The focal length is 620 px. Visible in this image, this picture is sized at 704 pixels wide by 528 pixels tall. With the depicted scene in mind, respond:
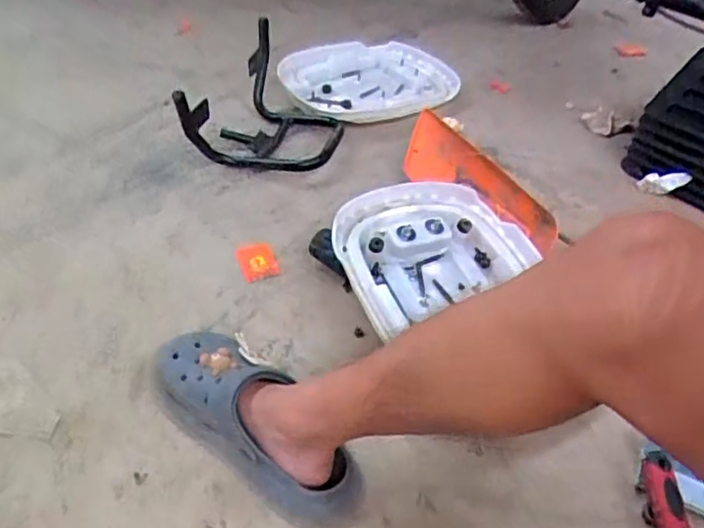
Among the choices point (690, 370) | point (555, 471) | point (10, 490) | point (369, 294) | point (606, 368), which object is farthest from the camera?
point (369, 294)

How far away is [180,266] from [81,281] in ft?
0.428

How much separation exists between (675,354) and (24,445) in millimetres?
617

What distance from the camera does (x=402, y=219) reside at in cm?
86.2

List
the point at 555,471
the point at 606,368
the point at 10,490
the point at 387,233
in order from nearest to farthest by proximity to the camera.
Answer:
the point at 606,368, the point at 10,490, the point at 555,471, the point at 387,233

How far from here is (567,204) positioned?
1.032m

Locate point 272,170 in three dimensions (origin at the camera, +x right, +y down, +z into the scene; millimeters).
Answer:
(-133, -156, 1037)

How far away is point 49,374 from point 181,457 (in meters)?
0.188

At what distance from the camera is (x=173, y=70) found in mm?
1170

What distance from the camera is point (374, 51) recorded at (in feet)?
4.290

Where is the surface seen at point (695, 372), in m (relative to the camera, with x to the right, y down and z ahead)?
(0.180, 0.057, 0.326)

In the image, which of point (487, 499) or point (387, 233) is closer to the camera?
point (487, 499)

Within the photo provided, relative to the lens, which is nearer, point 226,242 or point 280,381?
point 280,381

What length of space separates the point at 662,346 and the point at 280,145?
2.807 feet

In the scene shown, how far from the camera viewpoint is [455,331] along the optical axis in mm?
456

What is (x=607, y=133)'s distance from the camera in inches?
49.35

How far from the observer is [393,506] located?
2.092 feet

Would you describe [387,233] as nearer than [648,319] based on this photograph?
No

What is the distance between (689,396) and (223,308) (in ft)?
1.975

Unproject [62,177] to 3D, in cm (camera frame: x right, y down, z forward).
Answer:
(-43.2, -12.9, 92.6)

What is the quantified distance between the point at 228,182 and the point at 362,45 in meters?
0.473

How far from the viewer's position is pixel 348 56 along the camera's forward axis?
1.304 metres

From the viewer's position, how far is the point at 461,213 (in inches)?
34.99
